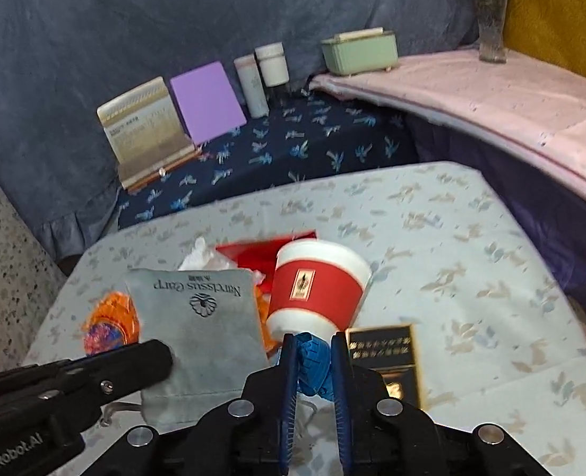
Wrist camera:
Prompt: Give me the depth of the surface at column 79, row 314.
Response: 0.387 m.

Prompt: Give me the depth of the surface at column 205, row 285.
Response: 0.167 m.

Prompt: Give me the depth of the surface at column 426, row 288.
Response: 0.273 m.

